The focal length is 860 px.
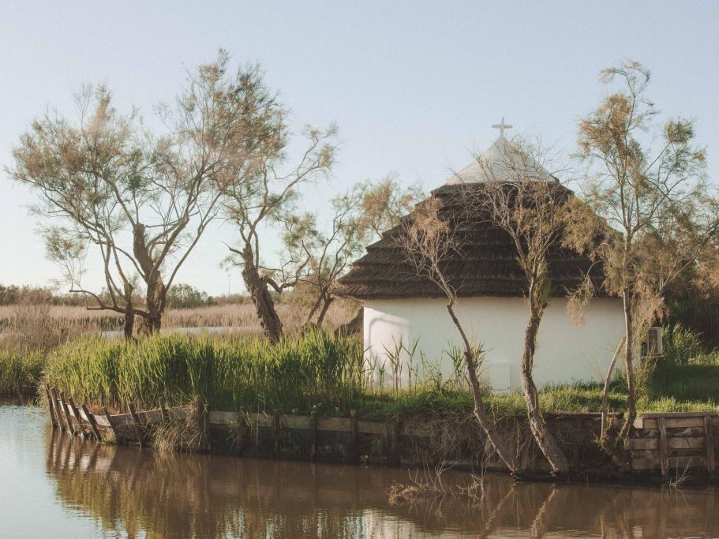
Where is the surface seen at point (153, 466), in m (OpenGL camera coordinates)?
(-3.25, -3.11, -13.68)

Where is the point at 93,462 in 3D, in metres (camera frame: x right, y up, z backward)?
(-4.37, -3.18, -14.26)

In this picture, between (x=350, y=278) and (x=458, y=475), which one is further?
(x=350, y=278)

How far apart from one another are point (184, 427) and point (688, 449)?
26.0ft

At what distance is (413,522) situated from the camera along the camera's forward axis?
1025 centimetres

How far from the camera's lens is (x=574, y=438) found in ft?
39.6

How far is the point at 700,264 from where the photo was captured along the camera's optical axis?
15.0 meters

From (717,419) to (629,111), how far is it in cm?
444

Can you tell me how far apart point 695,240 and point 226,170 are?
12.9 m

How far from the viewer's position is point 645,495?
37.2 ft

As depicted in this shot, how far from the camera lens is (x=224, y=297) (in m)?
47.0

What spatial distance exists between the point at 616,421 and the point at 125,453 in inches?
322

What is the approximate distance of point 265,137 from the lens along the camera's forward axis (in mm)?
22065

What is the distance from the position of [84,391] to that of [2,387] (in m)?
7.03

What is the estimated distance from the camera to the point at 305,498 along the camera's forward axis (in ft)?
37.8

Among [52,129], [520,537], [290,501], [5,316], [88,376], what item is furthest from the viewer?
[5,316]

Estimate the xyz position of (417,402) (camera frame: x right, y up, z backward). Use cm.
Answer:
(87, -201, -1296)

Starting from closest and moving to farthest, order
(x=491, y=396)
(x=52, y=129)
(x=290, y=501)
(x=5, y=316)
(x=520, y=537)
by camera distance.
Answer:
1. (x=520, y=537)
2. (x=290, y=501)
3. (x=491, y=396)
4. (x=52, y=129)
5. (x=5, y=316)

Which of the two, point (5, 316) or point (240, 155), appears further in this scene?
point (5, 316)

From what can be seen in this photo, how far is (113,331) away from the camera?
2860cm

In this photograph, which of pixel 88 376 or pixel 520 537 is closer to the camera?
pixel 520 537

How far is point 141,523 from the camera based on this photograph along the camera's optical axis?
1036 cm

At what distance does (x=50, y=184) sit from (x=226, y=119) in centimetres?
445
